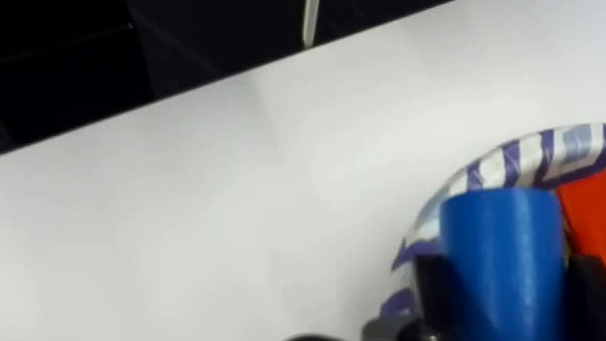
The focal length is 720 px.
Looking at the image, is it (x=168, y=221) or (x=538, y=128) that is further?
(x=538, y=128)

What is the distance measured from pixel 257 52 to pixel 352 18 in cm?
16.6

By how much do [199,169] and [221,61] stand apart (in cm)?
89.6

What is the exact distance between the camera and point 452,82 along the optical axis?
0.259 meters

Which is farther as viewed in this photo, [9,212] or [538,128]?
[538,128]

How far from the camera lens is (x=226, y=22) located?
1142 millimetres

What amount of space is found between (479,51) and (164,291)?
14.1cm

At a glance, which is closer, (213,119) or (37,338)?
(37,338)

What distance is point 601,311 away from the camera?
0.441ft

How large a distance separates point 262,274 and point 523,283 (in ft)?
0.308

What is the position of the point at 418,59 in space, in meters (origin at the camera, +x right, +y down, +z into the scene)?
(0.042, -0.040, 0.261)

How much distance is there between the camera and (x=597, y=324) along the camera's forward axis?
13.5 cm

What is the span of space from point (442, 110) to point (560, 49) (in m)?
0.056

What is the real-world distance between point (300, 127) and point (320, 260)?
47mm

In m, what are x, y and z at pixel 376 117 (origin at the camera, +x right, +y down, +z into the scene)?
(0.026, -0.018, 0.250)

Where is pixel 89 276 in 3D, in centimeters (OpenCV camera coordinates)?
(-6.3, 3.2, 22.0)

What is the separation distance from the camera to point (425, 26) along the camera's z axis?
267 mm

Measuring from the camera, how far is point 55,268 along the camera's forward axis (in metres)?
0.220

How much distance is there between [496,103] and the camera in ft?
0.842

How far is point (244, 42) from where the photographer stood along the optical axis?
1.131 metres

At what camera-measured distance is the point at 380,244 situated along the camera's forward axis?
231mm
